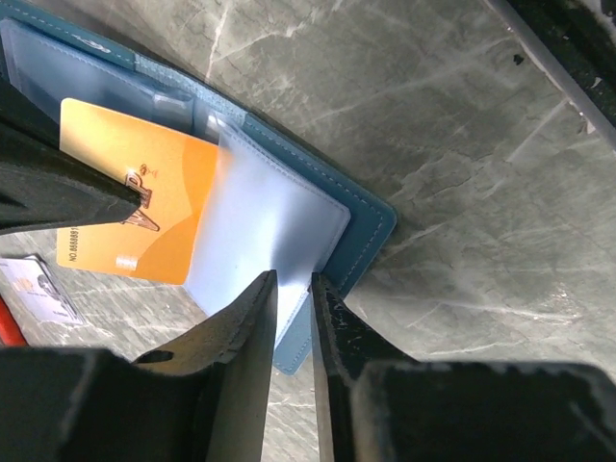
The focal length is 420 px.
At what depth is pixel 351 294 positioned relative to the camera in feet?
0.49

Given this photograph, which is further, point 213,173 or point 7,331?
point 7,331

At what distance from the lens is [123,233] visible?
0.17 metres

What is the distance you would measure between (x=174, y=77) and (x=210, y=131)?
0.02m

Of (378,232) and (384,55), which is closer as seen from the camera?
(384,55)

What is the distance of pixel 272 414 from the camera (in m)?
0.23

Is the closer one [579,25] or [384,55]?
[579,25]

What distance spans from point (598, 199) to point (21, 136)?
0.16 meters

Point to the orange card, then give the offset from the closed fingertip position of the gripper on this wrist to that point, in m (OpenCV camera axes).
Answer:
[177,192], offset (-0.044, -0.033, 0.007)

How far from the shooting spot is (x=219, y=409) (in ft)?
0.20

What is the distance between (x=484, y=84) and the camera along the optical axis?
9.5 centimetres

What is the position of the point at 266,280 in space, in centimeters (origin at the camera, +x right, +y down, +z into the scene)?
(-1.3, 1.6, 13.1)

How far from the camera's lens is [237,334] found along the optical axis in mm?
88

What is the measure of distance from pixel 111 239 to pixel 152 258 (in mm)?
18

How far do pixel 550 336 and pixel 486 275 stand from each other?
2.5 centimetres

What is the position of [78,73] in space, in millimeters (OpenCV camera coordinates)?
(-79, -54, 143)

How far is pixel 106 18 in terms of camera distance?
14.9 cm

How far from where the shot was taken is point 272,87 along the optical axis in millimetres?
125
